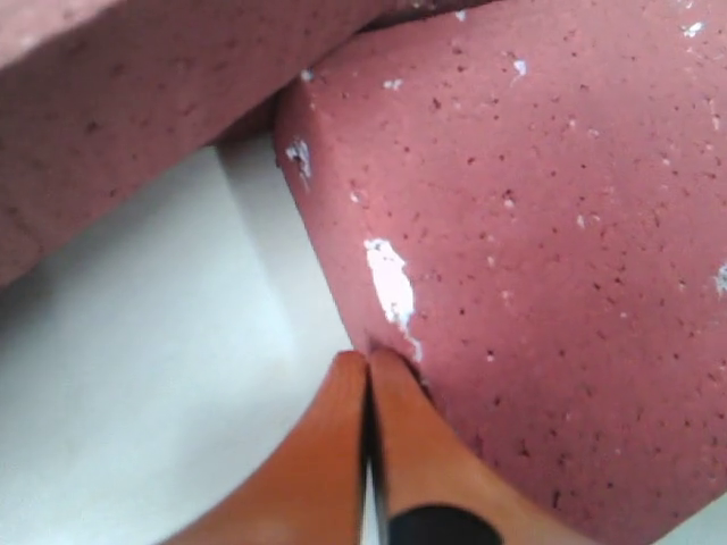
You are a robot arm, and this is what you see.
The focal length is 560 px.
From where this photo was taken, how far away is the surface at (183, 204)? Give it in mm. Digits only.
146
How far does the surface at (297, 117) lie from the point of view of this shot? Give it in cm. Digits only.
13
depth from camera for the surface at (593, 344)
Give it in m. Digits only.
0.11
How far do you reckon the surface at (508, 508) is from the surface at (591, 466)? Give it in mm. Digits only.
52
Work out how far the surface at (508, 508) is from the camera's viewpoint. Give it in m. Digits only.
0.06
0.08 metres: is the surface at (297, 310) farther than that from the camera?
yep
